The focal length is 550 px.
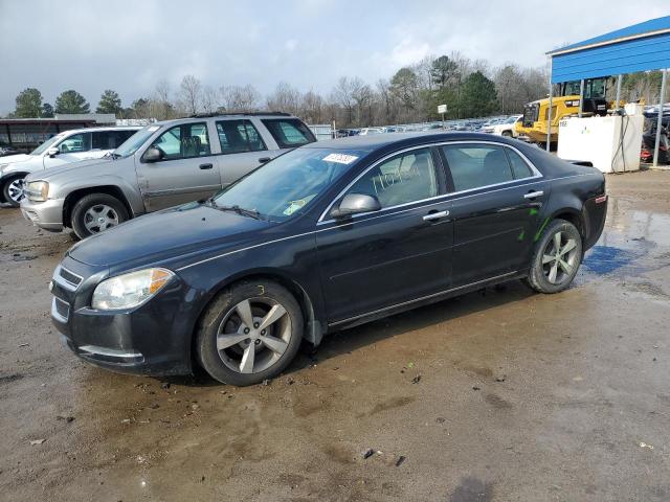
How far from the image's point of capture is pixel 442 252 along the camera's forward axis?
4465 mm

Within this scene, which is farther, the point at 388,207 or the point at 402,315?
the point at 402,315

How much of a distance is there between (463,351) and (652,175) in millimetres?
13793

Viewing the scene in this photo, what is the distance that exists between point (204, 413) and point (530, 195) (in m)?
3.35

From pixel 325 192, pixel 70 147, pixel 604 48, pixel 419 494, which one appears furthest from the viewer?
pixel 604 48

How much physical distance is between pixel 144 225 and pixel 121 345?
1.14 m

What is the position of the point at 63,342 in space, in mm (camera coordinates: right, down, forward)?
(-1868, 630, 3787)

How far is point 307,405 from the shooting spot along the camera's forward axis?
3.55m

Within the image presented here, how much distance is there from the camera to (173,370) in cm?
355

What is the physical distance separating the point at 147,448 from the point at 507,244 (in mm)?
3344

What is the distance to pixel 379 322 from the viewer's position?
16.1ft

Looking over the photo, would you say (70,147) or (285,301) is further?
(70,147)

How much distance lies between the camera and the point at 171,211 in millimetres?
4711

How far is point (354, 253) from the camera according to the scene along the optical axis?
13.2 ft

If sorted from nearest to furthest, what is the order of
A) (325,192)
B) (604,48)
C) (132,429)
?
(132,429), (325,192), (604,48)

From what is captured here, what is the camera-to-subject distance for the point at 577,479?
2.73 meters

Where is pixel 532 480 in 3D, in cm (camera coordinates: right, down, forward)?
(98, 114, 274)

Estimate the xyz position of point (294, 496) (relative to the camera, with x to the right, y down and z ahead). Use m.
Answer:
(-0.20, 1.21, 2.71)

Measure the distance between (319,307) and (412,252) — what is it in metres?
0.88

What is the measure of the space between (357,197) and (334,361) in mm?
1256

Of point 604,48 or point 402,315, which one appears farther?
point 604,48

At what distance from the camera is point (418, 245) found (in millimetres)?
4320

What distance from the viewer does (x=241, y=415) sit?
3443 millimetres
